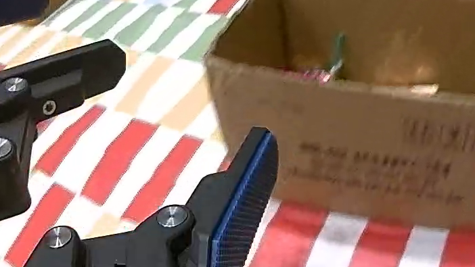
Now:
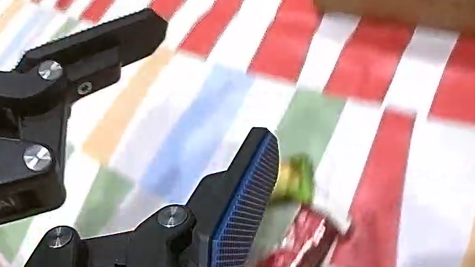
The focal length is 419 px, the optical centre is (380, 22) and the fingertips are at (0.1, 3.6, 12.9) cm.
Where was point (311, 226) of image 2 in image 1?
out of view
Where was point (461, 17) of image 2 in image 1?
[369, 206]
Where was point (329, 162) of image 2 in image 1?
out of view
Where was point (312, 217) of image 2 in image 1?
out of view
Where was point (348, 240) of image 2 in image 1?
out of view
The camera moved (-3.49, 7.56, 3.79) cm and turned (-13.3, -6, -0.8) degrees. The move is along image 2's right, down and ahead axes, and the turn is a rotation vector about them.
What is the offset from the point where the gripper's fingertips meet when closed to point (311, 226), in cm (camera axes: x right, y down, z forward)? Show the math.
Same point in image 1: out of view, so can't triangulate
Estimated depth ≈ 19.9 cm
Right of the camera ≈ -3.6 cm
Down from the camera ≈ 10.7 cm
From the fingertips = (right, down, depth) - fingertips = (-3.6, 10.7, 19.9) - (0.1, 3.6, 12.9) = (-3.7, 7.1, 7.0) cm
Between the fingers? no
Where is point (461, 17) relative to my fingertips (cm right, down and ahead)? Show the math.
Same point in image 1: (369, 206)
Lens distortion: too large to triangulate
Estimated depth ≈ 29.4 cm
Right of the camera = (x - centre x) * depth / focal length = (461 - 380) * 29.4 / 419 = 5.7 cm
Down from the camera = (y - centre y) * depth / focal length = (17 - 22) * 29.4 / 419 = -0.4 cm
From the fingertips = (right, down, depth) - fingertips = (5.7, -0.4, 29.4) - (0.1, 3.6, 12.9) = (5.6, -4.0, 16.5) cm
Between the fingers? no
